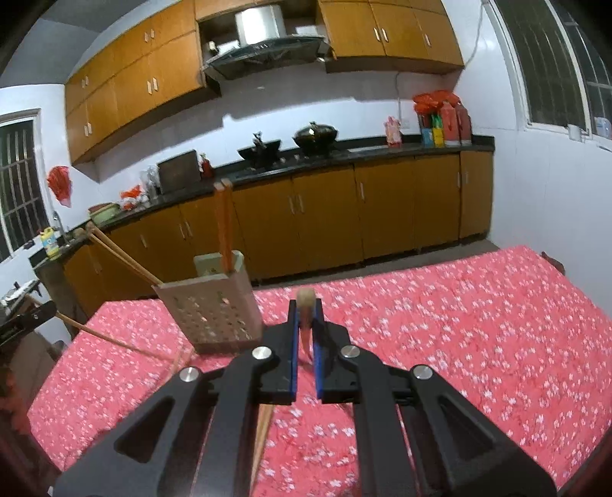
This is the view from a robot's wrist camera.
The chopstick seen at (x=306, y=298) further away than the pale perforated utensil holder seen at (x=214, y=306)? No
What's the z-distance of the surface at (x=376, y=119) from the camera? About 1.67 meters from the camera.
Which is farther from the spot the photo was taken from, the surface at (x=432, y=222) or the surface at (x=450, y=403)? The surface at (x=432, y=222) sits farther back.
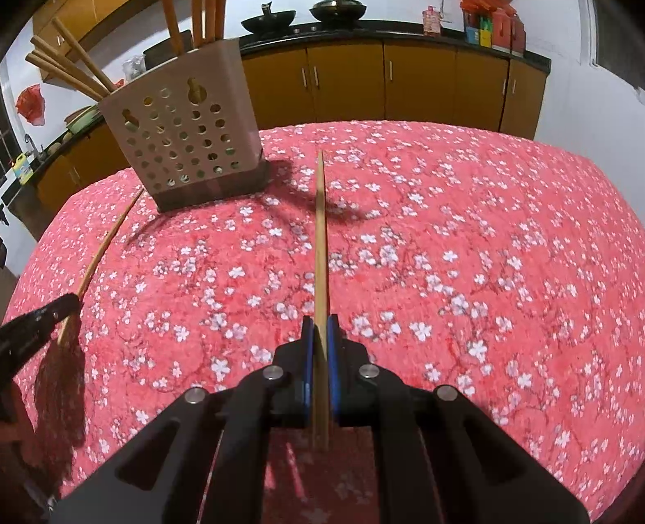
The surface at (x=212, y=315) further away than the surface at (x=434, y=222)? No
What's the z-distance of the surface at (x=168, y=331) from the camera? About 0.14 meters from the camera.
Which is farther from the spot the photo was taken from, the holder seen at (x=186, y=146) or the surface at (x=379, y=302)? The holder seen at (x=186, y=146) sits farther back.
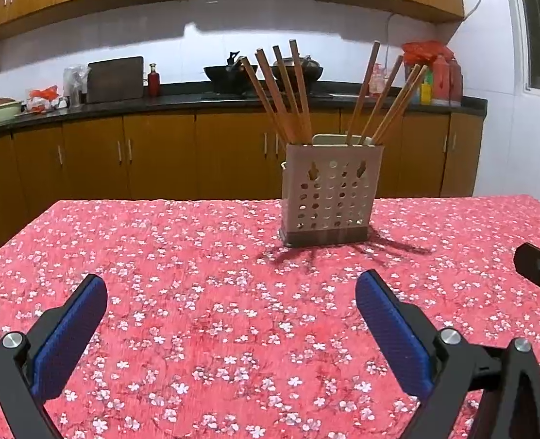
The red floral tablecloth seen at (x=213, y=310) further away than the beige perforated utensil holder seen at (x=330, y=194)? No
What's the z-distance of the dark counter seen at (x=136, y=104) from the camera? About 1.38 meters from the camera.
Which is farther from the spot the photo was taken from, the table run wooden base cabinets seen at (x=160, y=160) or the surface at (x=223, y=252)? The table run wooden base cabinets seen at (x=160, y=160) sits farther back.
